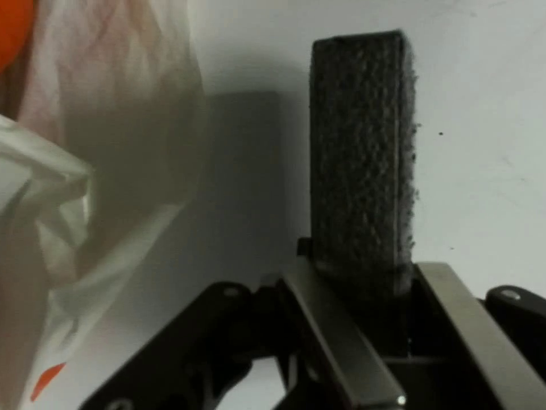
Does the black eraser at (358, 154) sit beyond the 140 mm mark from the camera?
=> No.
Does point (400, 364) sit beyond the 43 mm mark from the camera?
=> Yes.
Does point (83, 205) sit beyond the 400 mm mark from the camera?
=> No.
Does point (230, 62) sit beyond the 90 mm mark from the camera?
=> Yes.
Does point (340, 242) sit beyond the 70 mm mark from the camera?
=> Yes.
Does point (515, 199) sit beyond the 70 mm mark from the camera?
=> Yes.
